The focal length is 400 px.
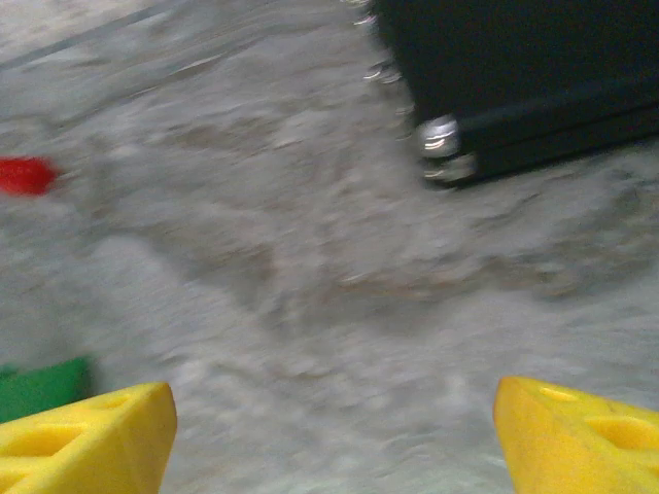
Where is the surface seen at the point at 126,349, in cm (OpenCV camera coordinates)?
(-14.9, 7.4, 29.0)

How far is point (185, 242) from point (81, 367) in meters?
0.116

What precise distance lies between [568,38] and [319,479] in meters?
0.285

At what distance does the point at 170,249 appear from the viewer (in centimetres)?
31.7

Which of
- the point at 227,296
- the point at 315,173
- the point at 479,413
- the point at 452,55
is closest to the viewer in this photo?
the point at 479,413

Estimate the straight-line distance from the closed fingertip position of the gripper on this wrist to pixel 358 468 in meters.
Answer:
0.155

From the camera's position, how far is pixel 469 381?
8.83 inches

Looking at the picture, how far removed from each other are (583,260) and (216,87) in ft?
1.103

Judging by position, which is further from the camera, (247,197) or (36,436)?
(247,197)

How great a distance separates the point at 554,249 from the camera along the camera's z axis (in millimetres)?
241

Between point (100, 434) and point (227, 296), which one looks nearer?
point (100, 434)

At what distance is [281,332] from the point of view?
0.869 ft

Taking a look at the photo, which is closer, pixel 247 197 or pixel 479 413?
pixel 479 413

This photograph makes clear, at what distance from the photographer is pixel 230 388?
0.847 feet

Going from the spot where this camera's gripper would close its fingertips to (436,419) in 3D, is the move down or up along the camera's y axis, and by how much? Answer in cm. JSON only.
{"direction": "down", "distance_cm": 6.0}

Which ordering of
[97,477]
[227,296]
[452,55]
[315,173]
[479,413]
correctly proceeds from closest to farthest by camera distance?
[97,477]
[479,413]
[452,55]
[227,296]
[315,173]

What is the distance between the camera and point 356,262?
27.1cm

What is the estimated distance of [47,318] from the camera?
32.0 cm

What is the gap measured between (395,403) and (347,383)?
0.100ft

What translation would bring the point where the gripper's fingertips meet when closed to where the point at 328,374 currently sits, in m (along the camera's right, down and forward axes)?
(-0.002, 0.042, 0.153)

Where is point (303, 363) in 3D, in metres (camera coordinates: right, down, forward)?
(-0.017, 0.073, 0.253)

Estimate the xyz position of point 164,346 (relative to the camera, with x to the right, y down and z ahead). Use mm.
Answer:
(-118, 70, 283)

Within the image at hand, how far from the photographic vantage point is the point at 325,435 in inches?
9.14

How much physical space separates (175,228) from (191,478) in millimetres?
180

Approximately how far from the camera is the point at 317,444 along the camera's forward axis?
0.759 ft

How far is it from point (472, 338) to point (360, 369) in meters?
0.068

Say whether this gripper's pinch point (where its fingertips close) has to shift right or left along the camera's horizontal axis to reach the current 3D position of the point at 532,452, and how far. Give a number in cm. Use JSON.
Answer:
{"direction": "right", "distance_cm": 3.9}
